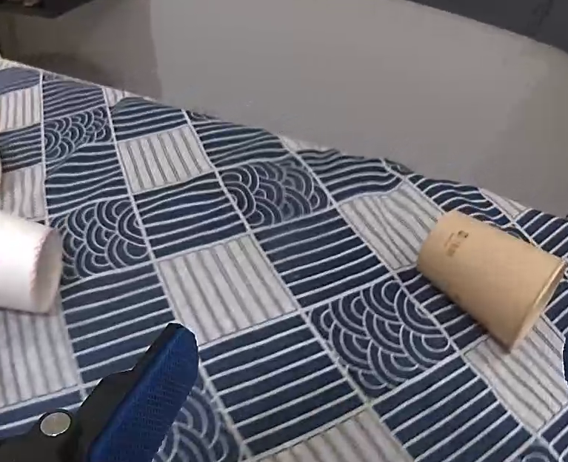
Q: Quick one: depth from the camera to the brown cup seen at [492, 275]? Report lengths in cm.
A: 25.1cm
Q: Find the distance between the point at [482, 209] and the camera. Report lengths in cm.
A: 35.9cm
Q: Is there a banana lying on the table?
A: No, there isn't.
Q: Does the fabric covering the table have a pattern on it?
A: Yes, it does.
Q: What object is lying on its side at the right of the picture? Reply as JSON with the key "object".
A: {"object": "paper cup"}
